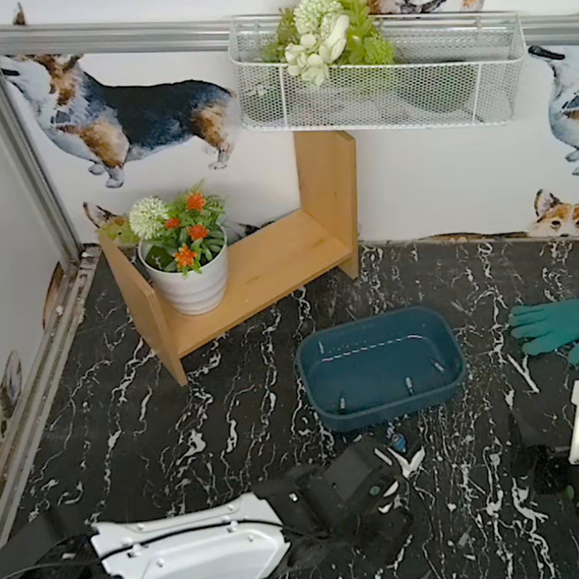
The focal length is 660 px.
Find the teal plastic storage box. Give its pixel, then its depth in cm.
(355, 370), 107.6 cm
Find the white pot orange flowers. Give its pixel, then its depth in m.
(182, 249), 0.943 m
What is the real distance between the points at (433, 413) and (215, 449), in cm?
33.2
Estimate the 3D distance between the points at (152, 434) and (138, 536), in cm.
51.6
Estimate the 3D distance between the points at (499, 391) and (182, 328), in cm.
50.6
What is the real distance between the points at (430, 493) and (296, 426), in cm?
22.4
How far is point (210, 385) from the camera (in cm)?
105.3
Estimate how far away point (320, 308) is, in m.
1.147
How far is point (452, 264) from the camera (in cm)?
121.7
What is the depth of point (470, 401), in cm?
102.5
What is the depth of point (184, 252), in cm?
94.3
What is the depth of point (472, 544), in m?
0.883
